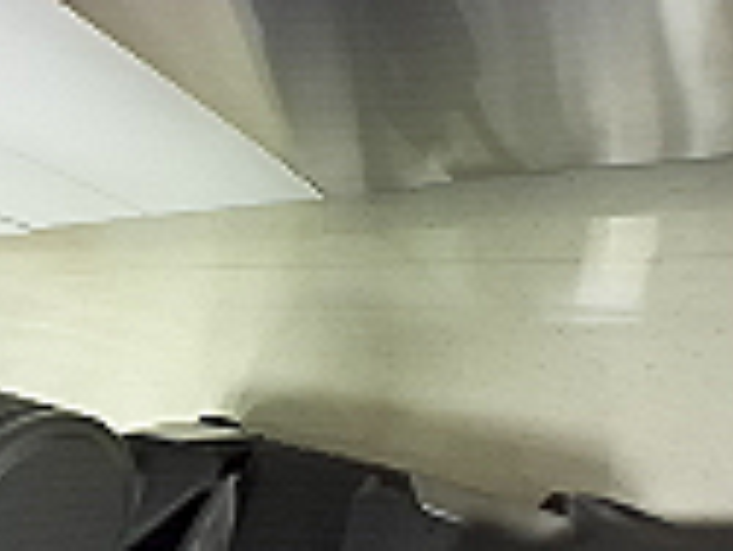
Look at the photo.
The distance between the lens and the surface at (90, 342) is 51 in.
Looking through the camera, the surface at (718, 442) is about 27 in away.
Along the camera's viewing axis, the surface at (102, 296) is 52 in out.
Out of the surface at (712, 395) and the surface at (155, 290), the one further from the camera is the surface at (155, 290).
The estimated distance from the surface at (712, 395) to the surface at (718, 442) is 2 in.
